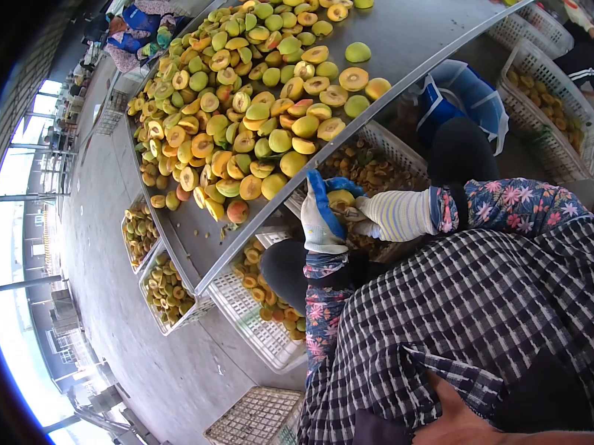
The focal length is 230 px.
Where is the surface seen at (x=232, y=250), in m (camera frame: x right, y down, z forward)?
(-0.160, 0.066, 0.546)

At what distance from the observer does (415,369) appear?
0.158m

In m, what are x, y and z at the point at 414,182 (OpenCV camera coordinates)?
(0.408, -0.144, 0.721)

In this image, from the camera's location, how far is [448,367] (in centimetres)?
12.4

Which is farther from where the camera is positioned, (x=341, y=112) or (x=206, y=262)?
(x=206, y=262)

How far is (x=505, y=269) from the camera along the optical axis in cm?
14.6

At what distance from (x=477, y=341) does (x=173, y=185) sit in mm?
924

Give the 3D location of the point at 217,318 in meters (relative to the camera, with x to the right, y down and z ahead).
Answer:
(-0.497, 0.568, 1.242)

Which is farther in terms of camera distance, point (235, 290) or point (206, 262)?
point (235, 290)

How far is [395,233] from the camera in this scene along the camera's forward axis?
300mm

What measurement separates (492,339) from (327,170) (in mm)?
869

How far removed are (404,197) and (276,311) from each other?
2.678 feet

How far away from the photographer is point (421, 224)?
0.907 ft

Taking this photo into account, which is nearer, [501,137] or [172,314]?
[501,137]

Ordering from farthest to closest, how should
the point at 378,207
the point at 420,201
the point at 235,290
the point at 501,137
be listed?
the point at 235,290 > the point at 501,137 > the point at 378,207 > the point at 420,201

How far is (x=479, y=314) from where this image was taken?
144 mm

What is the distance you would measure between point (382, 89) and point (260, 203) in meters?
0.408

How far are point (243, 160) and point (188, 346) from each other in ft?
4.854

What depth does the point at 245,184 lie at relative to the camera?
0.540 meters

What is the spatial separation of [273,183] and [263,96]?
250 millimetres

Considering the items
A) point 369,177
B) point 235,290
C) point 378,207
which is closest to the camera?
point 378,207

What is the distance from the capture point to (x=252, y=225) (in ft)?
1.733

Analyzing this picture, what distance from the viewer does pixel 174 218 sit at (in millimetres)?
734
